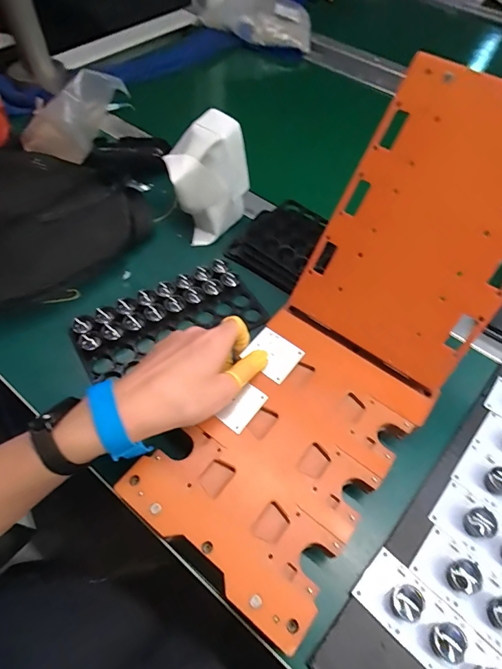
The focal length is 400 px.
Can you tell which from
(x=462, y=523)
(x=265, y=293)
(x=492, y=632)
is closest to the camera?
(x=492, y=632)

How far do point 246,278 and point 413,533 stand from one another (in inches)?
12.14

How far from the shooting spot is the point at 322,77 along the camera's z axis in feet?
2.626

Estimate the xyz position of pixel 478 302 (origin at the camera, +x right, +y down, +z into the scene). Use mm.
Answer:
(189, -27, 333)

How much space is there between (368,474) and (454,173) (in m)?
0.257

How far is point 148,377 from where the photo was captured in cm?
31.1

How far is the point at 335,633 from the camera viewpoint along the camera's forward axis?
0.971 ft

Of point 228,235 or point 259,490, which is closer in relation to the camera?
point 259,490

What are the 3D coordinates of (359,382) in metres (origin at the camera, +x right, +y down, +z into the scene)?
(0.102, 0.045, 0.375)

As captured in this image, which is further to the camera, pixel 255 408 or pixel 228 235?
pixel 228 235

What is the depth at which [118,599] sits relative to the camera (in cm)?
47.1

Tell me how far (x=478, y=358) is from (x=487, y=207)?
18.5cm

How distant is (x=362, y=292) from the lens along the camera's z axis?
1.225 feet

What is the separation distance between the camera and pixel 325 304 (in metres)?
0.390

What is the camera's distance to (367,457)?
33.8 cm

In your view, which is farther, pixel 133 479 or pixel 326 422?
pixel 326 422

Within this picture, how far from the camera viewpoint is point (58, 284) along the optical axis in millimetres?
428

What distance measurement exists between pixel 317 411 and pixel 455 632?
183 millimetres

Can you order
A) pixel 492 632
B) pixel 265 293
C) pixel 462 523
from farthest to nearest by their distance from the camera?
pixel 265 293
pixel 462 523
pixel 492 632

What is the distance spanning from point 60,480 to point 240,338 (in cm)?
19.2

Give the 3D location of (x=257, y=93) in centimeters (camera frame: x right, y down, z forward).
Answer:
(1.5, -54.7, 90.5)

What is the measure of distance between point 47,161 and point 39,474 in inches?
16.19

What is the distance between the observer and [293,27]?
824mm
